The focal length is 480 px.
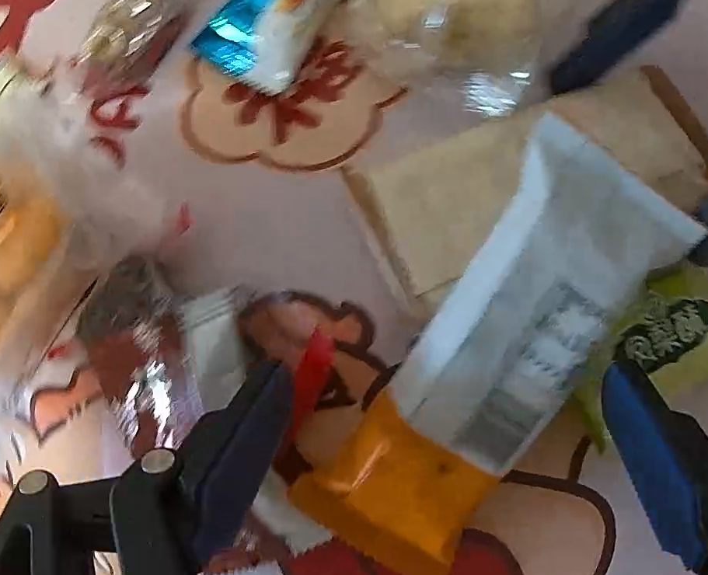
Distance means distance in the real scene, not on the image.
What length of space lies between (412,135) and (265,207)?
58 millimetres

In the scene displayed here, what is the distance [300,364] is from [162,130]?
0.356ft

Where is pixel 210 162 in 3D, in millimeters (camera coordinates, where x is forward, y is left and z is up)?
(172, 56, 45)

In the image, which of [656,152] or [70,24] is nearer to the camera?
[656,152]

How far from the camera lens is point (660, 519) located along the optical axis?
0.218 ft

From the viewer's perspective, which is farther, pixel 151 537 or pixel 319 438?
pixel 319 438

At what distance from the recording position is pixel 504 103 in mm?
162

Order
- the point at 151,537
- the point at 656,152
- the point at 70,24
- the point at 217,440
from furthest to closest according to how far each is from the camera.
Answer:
the point at 70,24 > the point at 656,152 > the point at 217,440 > the point at 151,537

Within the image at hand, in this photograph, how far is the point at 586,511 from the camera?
13.8cm

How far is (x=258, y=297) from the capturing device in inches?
6.37

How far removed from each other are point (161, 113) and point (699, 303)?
0.214 meters

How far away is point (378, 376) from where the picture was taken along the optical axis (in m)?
0.153

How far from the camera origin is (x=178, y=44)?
183 millimetres

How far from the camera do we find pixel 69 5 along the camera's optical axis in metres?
0.200

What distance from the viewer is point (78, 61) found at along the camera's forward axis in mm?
191

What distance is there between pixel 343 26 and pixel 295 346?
0.416 feet

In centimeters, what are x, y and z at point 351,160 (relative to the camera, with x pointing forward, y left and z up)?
(16.5, 0.1, 4.4)
